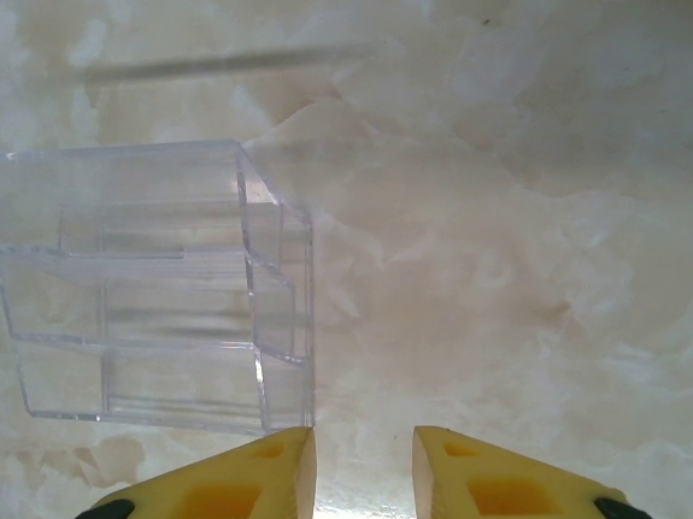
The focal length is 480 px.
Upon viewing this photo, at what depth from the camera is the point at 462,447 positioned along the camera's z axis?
0.260 ft

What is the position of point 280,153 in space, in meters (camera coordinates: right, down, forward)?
(-0.029, -0.047, 0.210)

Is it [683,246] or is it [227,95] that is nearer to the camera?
[683,246]

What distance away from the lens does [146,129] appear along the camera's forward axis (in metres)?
0.23

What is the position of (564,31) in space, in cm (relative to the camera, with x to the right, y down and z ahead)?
(8.5, -8.9, 18.2)

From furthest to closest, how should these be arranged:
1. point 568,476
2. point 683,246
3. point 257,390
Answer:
1. point 257,390
2. point 683,246
3. point 568,476

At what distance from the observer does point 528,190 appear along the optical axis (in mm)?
187

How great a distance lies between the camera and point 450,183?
0.636 ft

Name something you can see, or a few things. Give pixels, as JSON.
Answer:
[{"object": "clear plastic slotted tray", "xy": [146, 289]}]

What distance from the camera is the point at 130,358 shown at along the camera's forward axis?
231 millimetres

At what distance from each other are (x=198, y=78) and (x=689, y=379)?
241 millimetres

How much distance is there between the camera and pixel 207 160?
21.9 cm

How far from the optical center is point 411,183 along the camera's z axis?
0.20 meters

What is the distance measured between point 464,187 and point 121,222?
6.34 inches

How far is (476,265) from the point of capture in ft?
0.63

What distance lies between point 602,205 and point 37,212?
26.1cm

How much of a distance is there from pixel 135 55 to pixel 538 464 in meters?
0.24

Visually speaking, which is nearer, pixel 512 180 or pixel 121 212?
pixel 512 180
